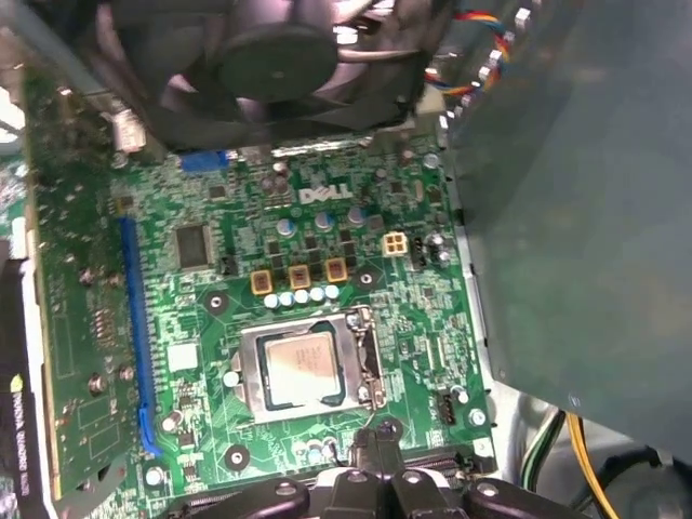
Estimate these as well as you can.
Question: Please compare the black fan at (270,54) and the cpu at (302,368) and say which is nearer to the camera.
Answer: the black fan

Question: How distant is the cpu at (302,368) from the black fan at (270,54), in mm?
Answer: 139 millimetres

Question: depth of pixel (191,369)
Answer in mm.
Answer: 207 millimetres

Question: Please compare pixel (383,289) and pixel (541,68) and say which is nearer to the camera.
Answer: pixel (541,68)

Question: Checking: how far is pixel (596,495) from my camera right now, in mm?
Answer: 175 millimetres

